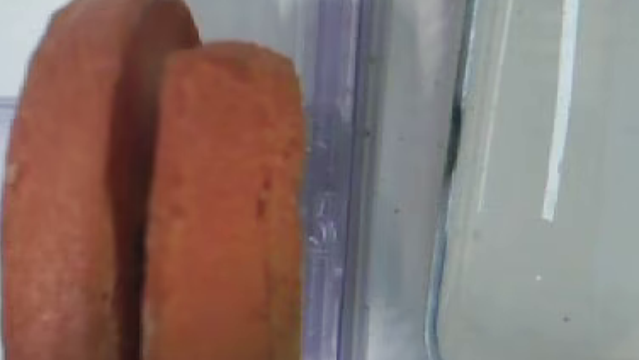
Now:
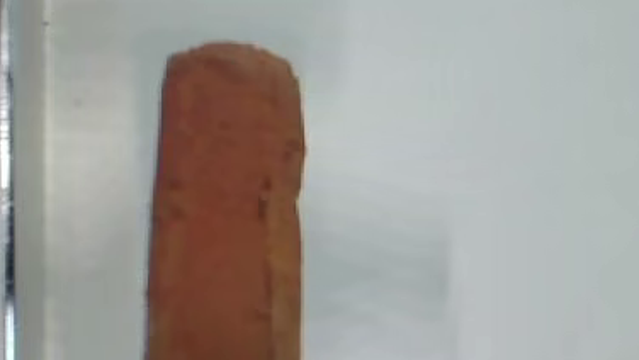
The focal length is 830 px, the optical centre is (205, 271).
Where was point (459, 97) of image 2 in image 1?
out of view
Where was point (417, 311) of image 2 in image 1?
out of view
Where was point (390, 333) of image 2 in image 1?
out of view
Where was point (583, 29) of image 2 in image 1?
out of view
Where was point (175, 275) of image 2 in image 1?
moved
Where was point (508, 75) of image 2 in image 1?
out of view
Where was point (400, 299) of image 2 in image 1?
out of view
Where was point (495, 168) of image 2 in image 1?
out of view
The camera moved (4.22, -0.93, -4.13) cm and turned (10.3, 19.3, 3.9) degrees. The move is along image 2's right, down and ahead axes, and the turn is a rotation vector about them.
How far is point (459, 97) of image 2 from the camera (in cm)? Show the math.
In image 1: out of view, so can't triangulate
Estimated depth ~ 25.5 cm
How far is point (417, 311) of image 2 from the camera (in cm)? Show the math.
In image 1: out of view, so can't triangulate
Estimated depth ~ 26.8 cm
